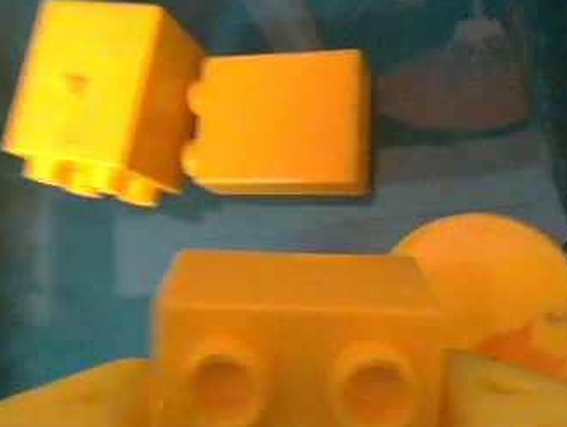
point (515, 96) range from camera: 16 centimetres
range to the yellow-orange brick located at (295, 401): 8 centimetres
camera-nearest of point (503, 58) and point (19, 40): point (503, 58)
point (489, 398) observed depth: 8 centimetres
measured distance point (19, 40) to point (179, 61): 5 centimetres
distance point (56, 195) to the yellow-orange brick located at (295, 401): 12 centimetres
